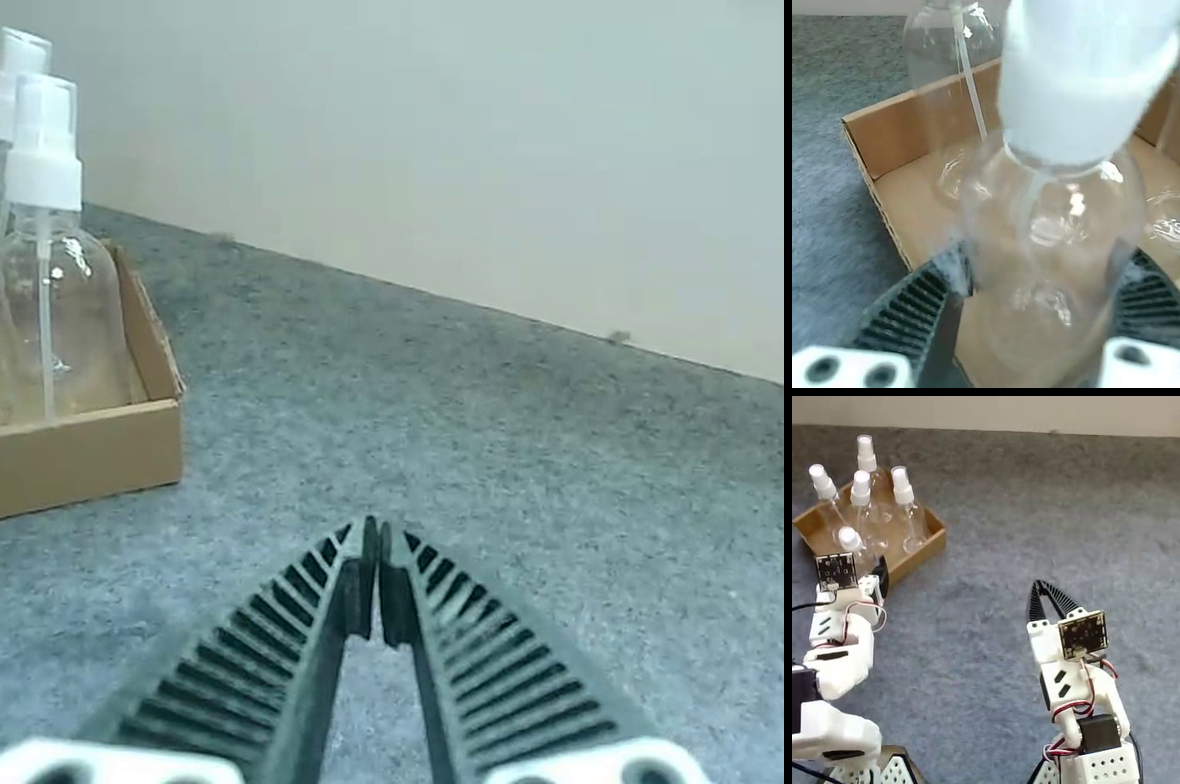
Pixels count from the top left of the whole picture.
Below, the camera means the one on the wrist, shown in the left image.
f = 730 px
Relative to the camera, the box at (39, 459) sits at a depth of 10.7 inches.
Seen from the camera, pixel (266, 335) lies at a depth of 16.2 inches.
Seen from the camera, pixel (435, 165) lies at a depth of 17.2 inches.
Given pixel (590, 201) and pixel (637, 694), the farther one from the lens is pixel (590, 201).
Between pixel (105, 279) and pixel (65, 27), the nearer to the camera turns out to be pixel (105, 279).
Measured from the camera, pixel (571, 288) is 17.6 inches away.
